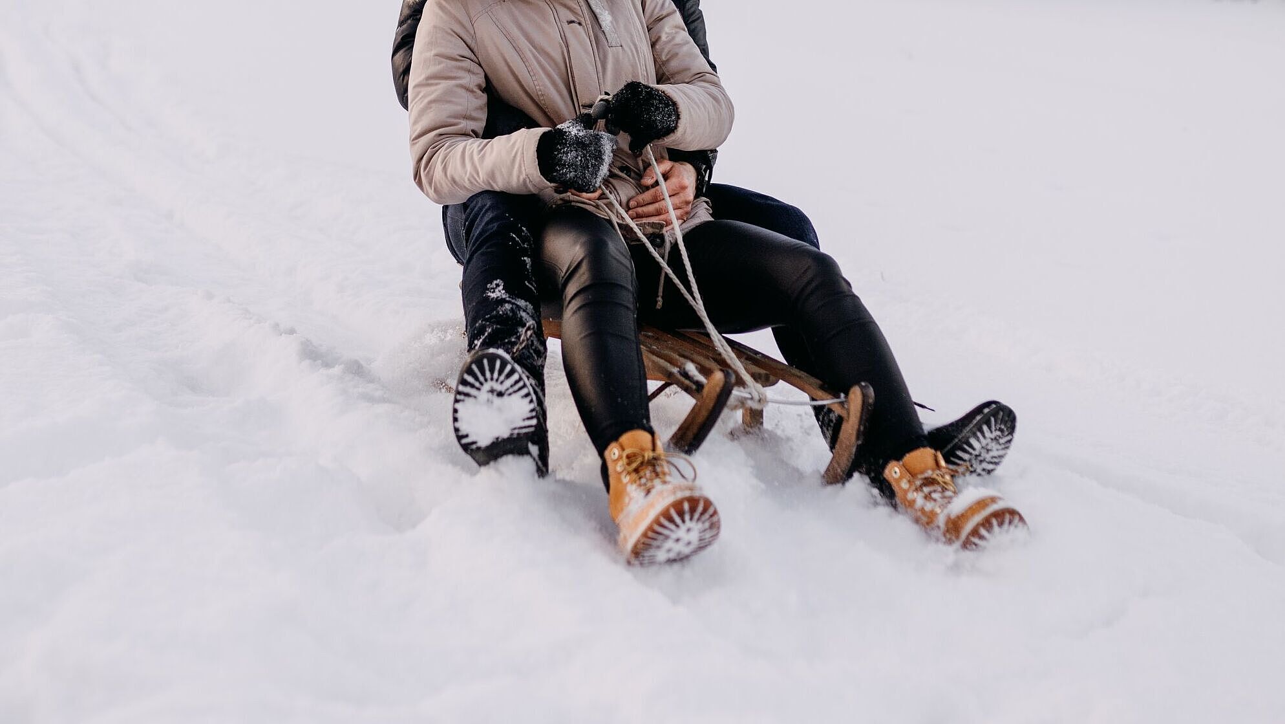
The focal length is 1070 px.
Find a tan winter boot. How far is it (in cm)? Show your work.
Location: (949, 504)
Endpoints: (887, 466), (1024, 528)
Apparent size = sqrt((1024 - 887)^2 + (528 - 466)^2) = 150 px
Physical size: about 22.2 cm
Distance from the camera = focal length * physical size / apparent size = 1070 * 22.2 / 150 = 158.4 cm
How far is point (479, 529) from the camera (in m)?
1.455
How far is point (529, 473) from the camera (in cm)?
157.9
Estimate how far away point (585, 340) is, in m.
1.553
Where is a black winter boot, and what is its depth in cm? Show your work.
Location: (951, 438)
Endpoints: (825, 438), (1015, 431)
Apparent size = sqrt((1015 - 825)^2 + (438 - 431)^2) = 190 px
Physical size: about 29.6 cm
Distance from the camera = focal length * physical size / apparent size = 1070 * 29.6 / 190 = 166.7 cm
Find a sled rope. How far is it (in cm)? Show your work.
Location: (698, 301)
Endpoints: (605, 191), (775, 404)
Apparent size = sqrt((775 - 605)^2 + (404 - 191)^2) = 273 px
Physical size: about 43.3 cm
Distance from the camera = focal length * physical size / apparent size = 1070 * 43.3 / 273 = 169.7 cm
